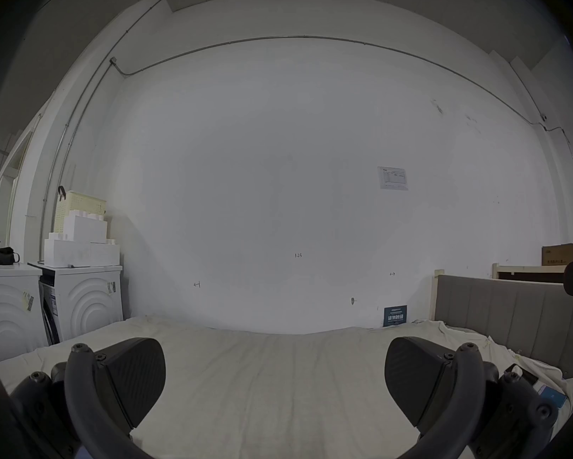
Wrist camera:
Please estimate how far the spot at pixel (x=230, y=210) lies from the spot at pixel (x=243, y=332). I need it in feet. 2.4
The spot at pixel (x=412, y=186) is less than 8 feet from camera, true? Yes.
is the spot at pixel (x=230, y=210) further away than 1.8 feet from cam Yes.
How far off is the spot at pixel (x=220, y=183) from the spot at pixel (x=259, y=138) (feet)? 1.4
